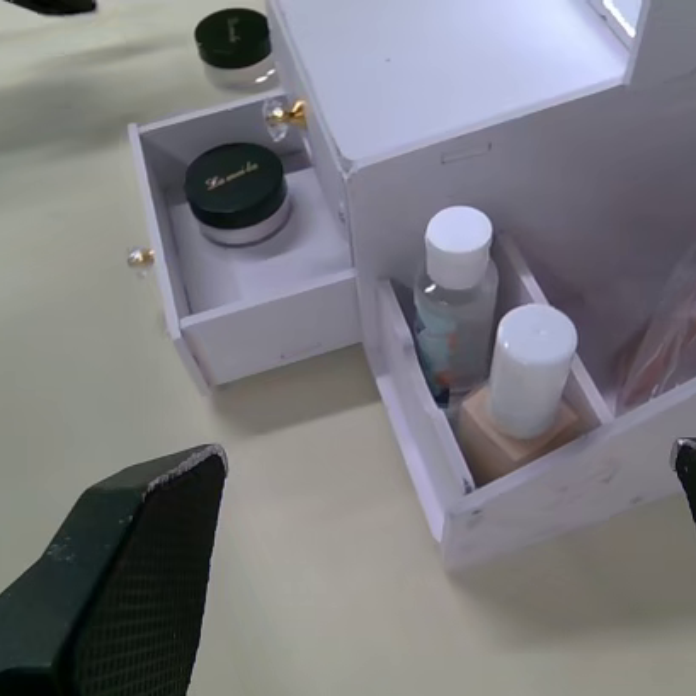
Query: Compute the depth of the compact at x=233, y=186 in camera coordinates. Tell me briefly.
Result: 364 mm.
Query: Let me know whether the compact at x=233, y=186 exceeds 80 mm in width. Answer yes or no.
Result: No
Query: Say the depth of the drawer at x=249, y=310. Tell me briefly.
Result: Around 310 mm.
